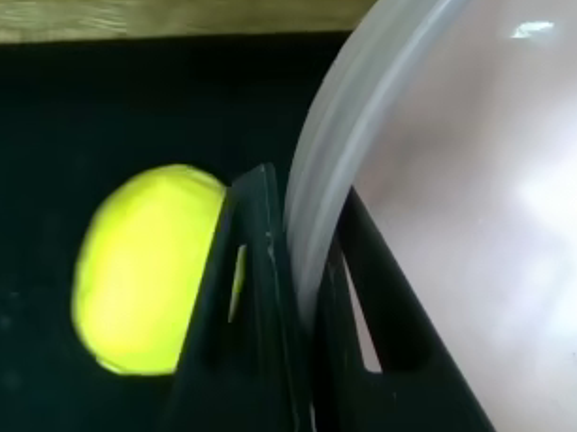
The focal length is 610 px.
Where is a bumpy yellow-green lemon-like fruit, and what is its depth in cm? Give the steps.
Pixel: (148, 238)
Edge pixels: (111, 370), (168, 167)
Size in pixels = √((168 - 111)² + (370 - 167)²) = 211 px
True size ≈ 7.5 cm
Distance from the camera = focal length × true size / size in pixels = 610 × 7.5 / 211 = 21.7 cm
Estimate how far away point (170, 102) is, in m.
0.259
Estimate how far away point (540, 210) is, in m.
0.149
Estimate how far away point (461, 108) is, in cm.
13.1
